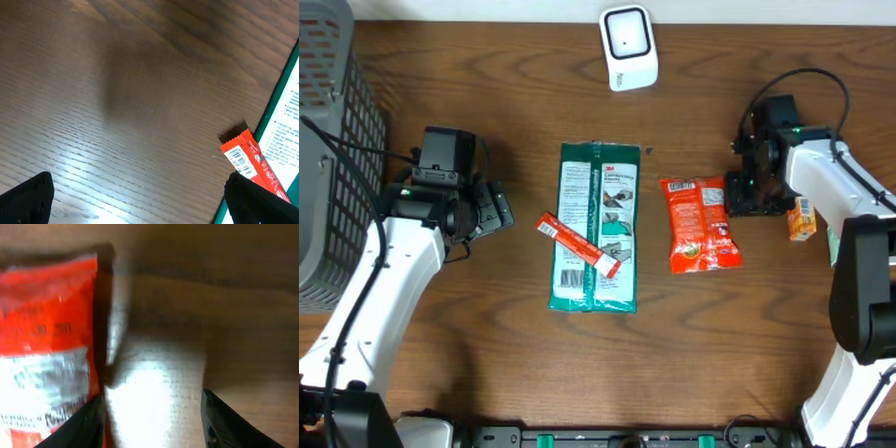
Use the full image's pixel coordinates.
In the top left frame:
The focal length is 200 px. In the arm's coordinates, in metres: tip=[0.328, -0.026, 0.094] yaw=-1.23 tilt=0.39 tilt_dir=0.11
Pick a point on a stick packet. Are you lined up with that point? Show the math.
Stick packet: at (251, 165)
Going straight down, the gripper lands at: (127, 138)
Error right in the picture ~ 0.115 m
Error up in the picture ~ -0.022 m
Picture right, in the arm's axes = (cos(yaw), sin(yaw)) = (cos(-1.23), sin(-1.23)) = (0.334, -0.942)
Picture up, in the arm's axes = (-sin(yaw), cos(yaw)) = (0.942, 0.334)
Move = error right * picture right + error up * picture up = 0.115 * (0.334, -0.942) + (-0.022) * (0.942, 0.334) = (0.018, -0.116) m
Target = tip + move = (0.328, -0.026) + (0.018, -0.116) = (0.346, -0.142) m
Distance to move = sqrt(0.018**2 + (-0.116)**2) = 0.117 m
Lined up (within 0.02 m)? 0.117 >= 0.02, so no
